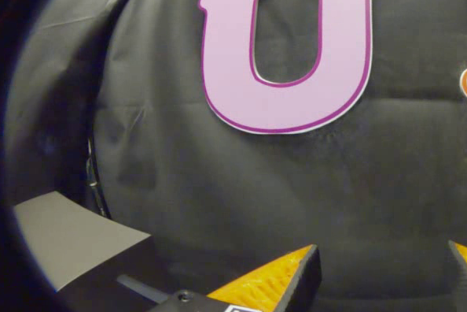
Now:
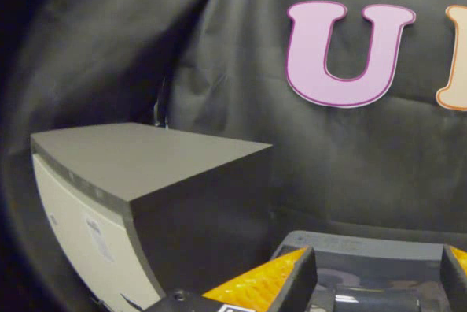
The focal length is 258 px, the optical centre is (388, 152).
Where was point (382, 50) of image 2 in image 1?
[342, 20]
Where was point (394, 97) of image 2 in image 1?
[381, 98]
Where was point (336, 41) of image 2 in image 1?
[265, 23]
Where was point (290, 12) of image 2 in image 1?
[202, 1]
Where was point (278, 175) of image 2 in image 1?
[236, 245]
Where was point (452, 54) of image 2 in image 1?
out of view
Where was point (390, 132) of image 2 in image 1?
[387, 164]
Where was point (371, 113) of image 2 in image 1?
[346, 136]
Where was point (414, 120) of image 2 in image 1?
[426, 136]
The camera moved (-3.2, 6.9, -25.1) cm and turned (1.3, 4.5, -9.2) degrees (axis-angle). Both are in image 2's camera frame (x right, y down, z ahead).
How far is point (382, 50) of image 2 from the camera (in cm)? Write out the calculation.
Same point in image 1: (342, 20)
Lens distortion: too large to triangulate
Depth by eye ≈ 51.4 cm
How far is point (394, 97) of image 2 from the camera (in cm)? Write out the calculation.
Same point in image 1: (381, 98)
Lens distortion: too large to triangulate
Depth by eye ≈ 53.5 cm
